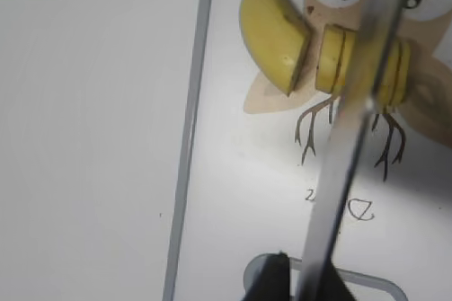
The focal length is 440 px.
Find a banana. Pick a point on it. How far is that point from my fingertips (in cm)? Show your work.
Where the fingertips would meet: at (298, 292), depth: about 12.0 cm
Banana: at (276, 33), depth: about 23.9 cm
Ahead = object depth - fingertip depth = 23.9 - 12.0 = 11.9 cm
Right of the fingertips: about -1.0 cm
Down from the fingertips: about -10.8 cm
Distance = sqrt(ahead^2 + right^2 + down^2) = sqrt(11.9^2 + (-1.0)^2 + (-10.8)^2) = 16.1 cm
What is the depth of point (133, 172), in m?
0.31
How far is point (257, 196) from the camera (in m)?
0.29
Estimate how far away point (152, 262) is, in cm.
31.7
